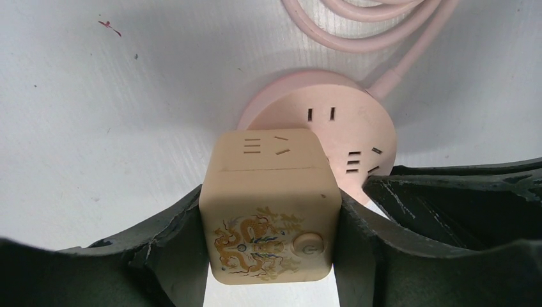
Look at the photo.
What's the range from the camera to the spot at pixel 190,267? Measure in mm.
103 millimetres

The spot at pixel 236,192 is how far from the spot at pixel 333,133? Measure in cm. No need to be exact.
8 centimetres

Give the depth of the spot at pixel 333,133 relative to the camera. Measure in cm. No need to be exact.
16 centimetres

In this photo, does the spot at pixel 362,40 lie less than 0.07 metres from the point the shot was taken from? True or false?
false

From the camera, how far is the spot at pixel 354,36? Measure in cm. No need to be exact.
17 centimetres

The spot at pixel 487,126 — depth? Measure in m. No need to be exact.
0.21 metres

